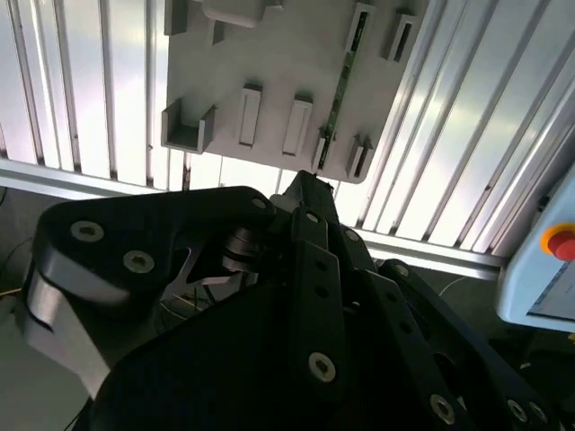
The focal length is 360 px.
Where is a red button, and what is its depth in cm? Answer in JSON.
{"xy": [561, 242], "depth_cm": 33.7}
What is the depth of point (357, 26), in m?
0.278
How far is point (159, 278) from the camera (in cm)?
7.4
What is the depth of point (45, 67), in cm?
33.3
